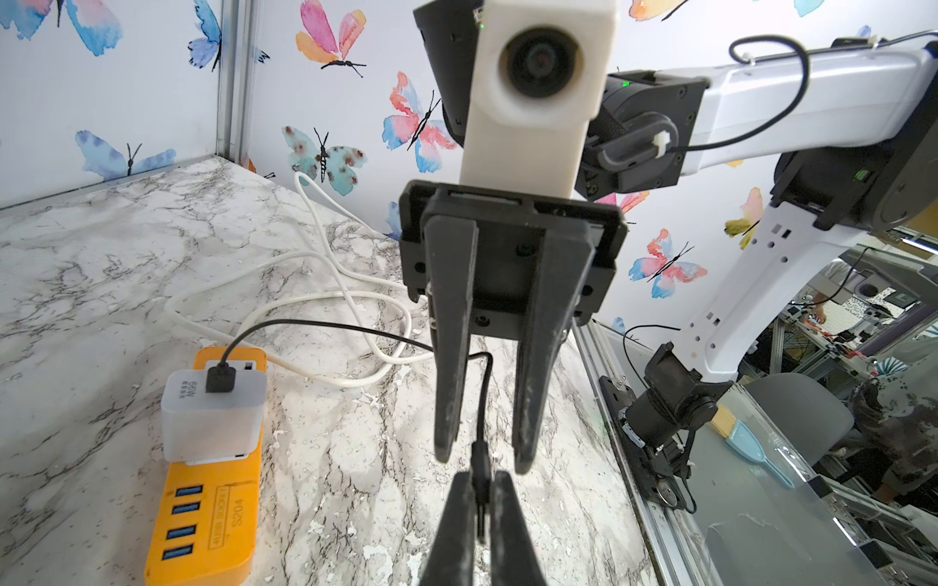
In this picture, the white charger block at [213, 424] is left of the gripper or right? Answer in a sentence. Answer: To grasp the white charger block at [213, 424], the jaws have to slide left.
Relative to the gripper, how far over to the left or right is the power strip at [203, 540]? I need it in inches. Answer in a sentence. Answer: The left/right displacement of the power strip at [203, 540] relative to the tool tip is 6.2 in to the left.
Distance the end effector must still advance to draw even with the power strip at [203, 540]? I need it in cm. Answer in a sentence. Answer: The axial distance from the jaws to the power strip at [203, 540] is 4.9 cm.
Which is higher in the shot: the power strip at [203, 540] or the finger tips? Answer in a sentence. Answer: The finger tips are higher in the shot.
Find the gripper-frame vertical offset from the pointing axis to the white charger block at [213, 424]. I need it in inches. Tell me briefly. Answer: Move the gripper 2.7 in down.
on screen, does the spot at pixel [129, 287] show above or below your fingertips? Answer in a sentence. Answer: The spot at pixel [129, 287] appears above the fingertips in the 2D image.
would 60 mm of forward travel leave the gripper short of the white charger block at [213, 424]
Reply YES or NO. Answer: YES.
